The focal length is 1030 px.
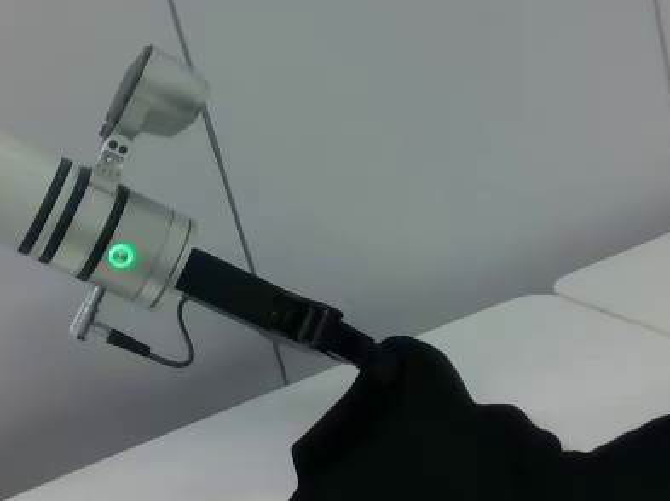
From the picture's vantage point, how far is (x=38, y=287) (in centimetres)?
79.3

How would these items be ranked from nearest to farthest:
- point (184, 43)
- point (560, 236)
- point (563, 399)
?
point (563, 399)
point (184, 43)
point (560, 236)

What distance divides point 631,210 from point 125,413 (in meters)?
0.466

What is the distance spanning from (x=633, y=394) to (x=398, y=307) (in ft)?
0.922

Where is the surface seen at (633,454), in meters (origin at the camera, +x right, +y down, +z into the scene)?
(0.155, 0.106, 0.560)

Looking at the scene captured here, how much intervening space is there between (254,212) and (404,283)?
14.6 centimetres

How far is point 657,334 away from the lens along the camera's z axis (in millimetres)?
703

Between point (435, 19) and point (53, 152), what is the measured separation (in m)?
0.320

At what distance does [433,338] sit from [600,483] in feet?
0.891

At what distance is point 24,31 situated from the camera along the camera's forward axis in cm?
74.7

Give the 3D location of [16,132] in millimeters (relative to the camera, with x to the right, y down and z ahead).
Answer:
(-240, -89, 763)

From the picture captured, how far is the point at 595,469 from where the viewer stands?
0.553 metres

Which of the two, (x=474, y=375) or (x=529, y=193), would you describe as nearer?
(x=474, y=375)

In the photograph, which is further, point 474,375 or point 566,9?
point 566,9

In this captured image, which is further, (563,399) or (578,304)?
(578,304)

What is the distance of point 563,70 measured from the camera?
2.853 feet

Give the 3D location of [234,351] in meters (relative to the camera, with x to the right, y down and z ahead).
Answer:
(-0.083, 0.084, 0.853)

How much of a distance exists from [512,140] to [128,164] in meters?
0.320

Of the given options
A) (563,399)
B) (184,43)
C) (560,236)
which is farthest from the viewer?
(560,236)

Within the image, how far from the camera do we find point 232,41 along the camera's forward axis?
2.595 ft

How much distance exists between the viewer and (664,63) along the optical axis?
2.924ft

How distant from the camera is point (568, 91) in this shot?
87.5 cm

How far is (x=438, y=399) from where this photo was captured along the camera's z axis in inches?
24.03
